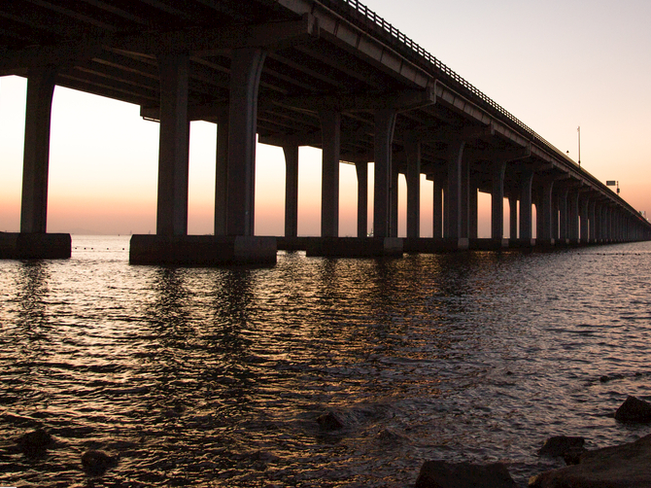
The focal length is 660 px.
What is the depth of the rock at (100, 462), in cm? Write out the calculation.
Edge pixels: (81, 462), (115, 462)
True size ~ 31.5 cm
Size in the image = 115 - 81 = 34 px
Depth = focal length * true size / size in the image = 660 * 31.5 / 34 = 611.5 cm
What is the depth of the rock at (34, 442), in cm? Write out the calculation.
Edge pixels: (19, 449), (51, 436)
True size ~ 34.5 cm
Size in the image = sqrt((51 - 19)**2 + (449 - 436)**2) = 35 px
Depth = focal length * true size / size in the image = 660 * 34.5 / 35 = 650.6 cm
